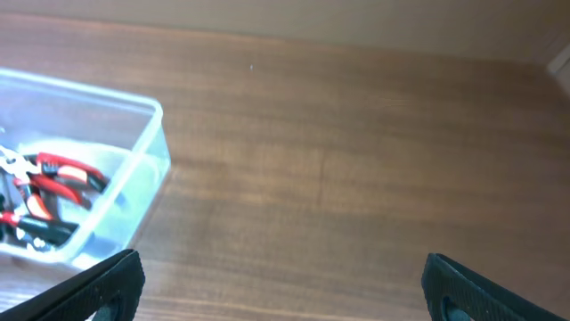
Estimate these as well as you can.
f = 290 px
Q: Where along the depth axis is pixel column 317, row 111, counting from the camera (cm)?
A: I'd say 48 centimeters.
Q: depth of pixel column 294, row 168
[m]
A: Its depth is about 0.40 meters.
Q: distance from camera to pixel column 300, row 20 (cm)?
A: Roughly 57 centimeters from the viewpoint.
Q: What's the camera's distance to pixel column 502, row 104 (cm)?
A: The camera is 53 centimeters from pixel column 502, row 104.
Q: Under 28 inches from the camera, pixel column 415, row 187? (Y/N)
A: Y
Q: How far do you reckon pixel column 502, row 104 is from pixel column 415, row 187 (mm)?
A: It comes to 291 millimeters.
